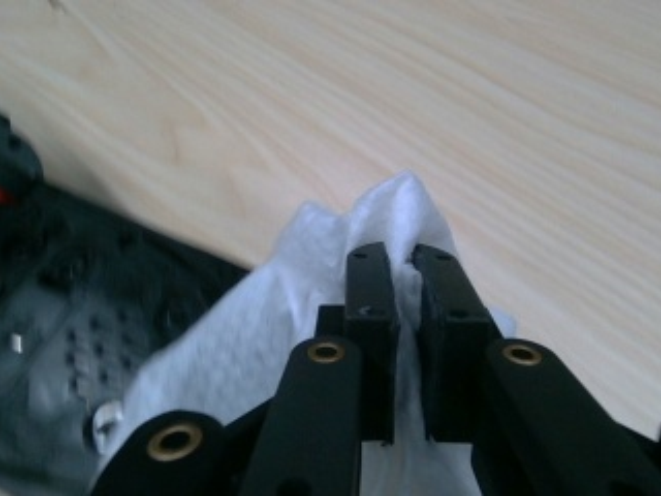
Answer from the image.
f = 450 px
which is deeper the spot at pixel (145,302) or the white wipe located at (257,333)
the spot at pixel (145,302)
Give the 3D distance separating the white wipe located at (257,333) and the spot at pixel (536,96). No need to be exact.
18 centimetres
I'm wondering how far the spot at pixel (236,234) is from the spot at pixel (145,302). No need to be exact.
5 centimetres
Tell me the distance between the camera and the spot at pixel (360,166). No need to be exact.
18 centimetres
